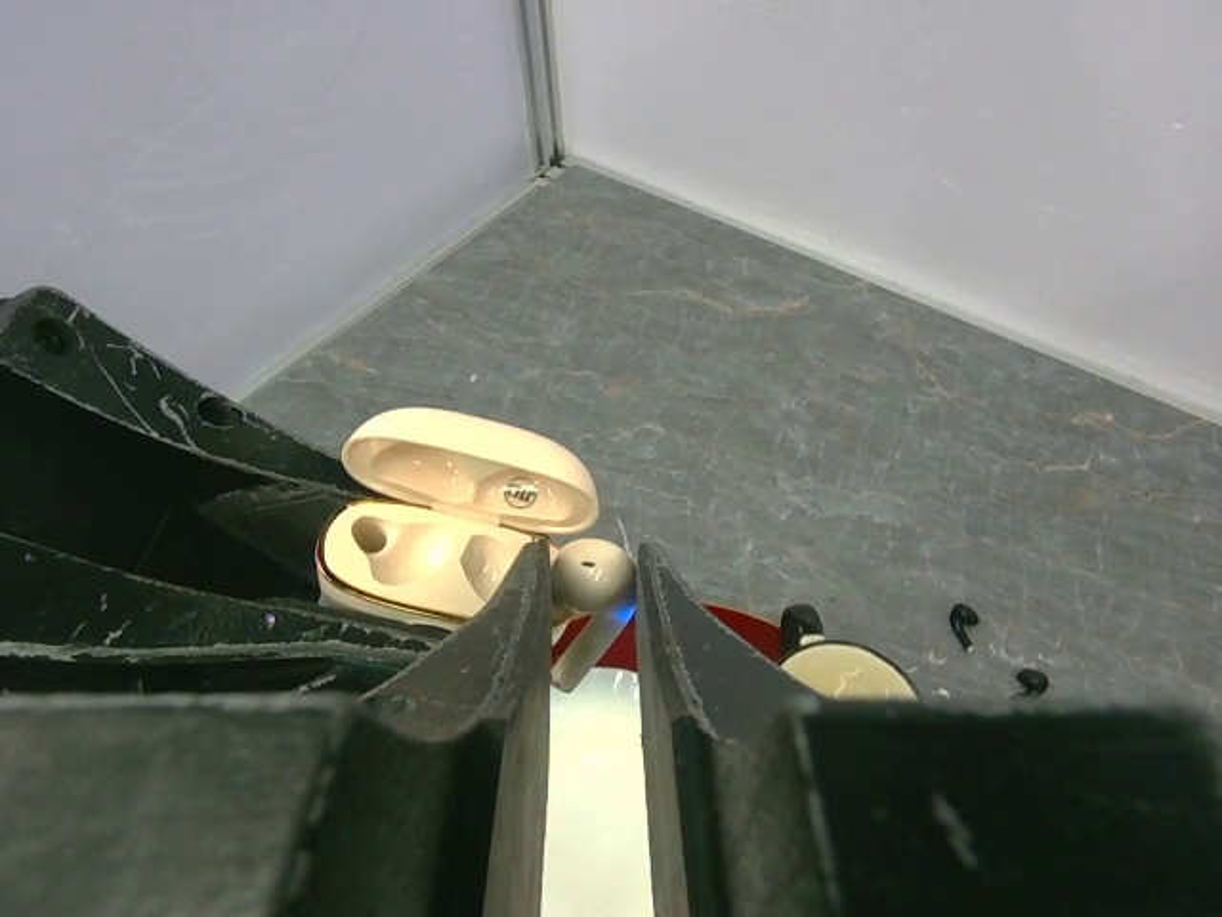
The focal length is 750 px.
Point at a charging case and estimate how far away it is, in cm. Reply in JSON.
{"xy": [472, 488], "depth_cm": 15.7}
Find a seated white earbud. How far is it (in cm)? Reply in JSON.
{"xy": [592, 572], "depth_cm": 14.3}
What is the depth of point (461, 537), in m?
0.153
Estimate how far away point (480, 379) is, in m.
0.675
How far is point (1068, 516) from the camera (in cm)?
56.2
